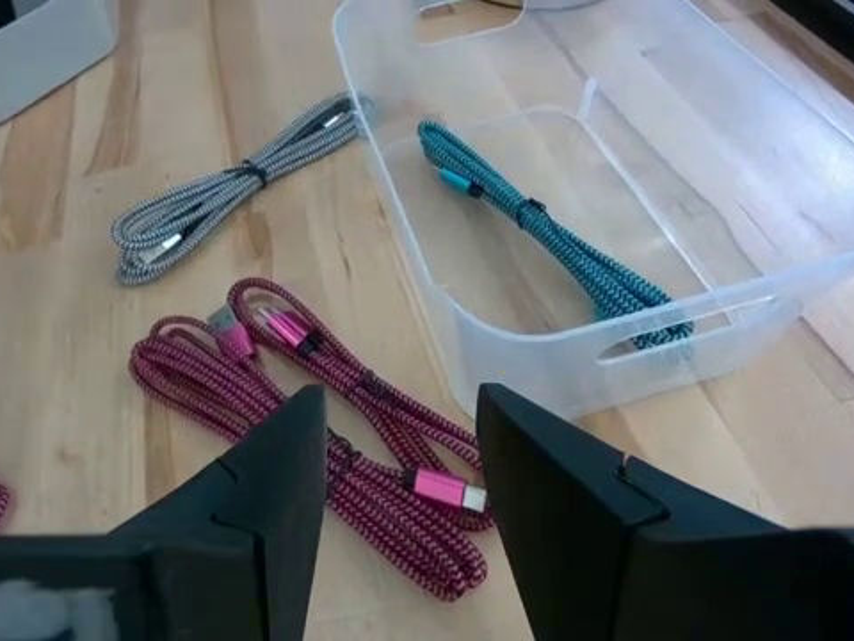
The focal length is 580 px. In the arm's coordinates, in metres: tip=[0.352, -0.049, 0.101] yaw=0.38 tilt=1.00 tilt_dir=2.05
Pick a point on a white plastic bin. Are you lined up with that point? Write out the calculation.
White plastic bin: pixel (609, 98)
Going straight down, the gripper lands at: (439, 557)
Gap right in the image: about 0.115 m
Gap up in the image: about 0.245 m
Image right, in the arm's axes = (cos(yaw), sin(yaw)) = (cos(0.38), sin(0.38)) = (0.929, 0.371)
Image up, in the arm's axes = (-sin(yaw), cos(yaw)) = (-0.371, 0.929)
Move = gap right * image right + gap up * image up = 0.115 * (0.929, 0.371) + 0.245 * (-0.371, 0.929) = (0.016, 0.270) m
Target = tip + move = (0.352, -0.049) + (0.016, 0.270) = (0.368, 0.221) m
Length of the move = sqrt(0.016^2 + 0.270^2) = 0.270 m
Lined up (within 0.02 m)? 0.270 >= 0.02, so no
